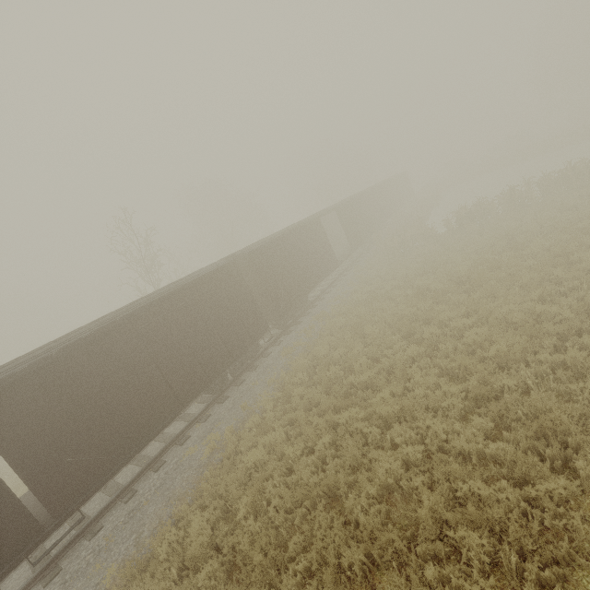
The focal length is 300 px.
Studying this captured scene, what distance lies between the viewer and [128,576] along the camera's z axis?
260 inches

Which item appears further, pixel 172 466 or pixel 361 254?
pixel 361 254

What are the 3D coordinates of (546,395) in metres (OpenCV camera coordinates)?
(5.04, 2.03, 5.92)

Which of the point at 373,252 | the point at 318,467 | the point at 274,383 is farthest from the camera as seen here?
the point at 373,252

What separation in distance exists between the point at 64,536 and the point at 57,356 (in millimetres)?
4175

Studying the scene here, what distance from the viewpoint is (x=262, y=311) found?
1513cm

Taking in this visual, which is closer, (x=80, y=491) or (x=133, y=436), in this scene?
(x=80, y=491)

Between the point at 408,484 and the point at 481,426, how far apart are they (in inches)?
79.3

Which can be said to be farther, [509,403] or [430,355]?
[430,355]

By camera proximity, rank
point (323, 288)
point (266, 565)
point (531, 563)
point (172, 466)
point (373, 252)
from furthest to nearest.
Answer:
1. point (373, 252)
2. point (323, 288)
3. point (172, 466)
4. point (266, 565)
5. point (531, 563)

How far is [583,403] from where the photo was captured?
5.73m

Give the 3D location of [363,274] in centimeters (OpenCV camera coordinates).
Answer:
(489, -148, 2102)

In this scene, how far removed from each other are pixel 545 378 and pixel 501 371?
1182 millimetres

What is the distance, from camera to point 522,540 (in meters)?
4.20

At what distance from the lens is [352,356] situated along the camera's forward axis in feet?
36.7

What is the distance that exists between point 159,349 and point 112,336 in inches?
57.4

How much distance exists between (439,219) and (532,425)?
29.5m

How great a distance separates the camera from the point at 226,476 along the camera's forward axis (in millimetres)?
7887

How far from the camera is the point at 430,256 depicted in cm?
1755

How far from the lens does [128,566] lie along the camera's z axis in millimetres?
6652

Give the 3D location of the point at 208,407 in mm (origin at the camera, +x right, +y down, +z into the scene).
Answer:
(-3415, 4438, 11688)
